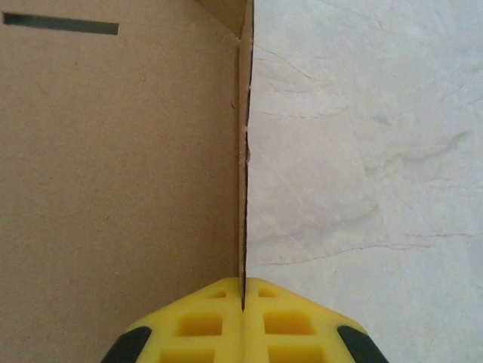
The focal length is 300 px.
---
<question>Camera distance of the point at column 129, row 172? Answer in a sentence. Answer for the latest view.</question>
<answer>The range from the camera to the point at column 129, row 172 is 11.4 cm.</answer>
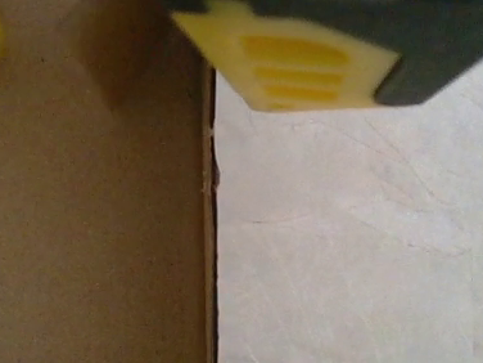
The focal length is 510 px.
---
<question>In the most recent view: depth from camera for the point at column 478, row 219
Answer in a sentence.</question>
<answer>The z-distance from the camera to the point at column 478, row 219 is 21.2 cm.</answer>
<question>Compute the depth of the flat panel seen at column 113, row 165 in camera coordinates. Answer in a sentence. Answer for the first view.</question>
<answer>The flat panel seen at column 113, row 165 sits 11.4 cm from the camera.</answer>
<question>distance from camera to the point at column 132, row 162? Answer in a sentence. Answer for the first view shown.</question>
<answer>The estimated depth of the point at column 132, row 162 from the camera is 11.5 cm.</answer>
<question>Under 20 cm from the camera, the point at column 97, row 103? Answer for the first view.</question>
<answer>Yep.</answer>
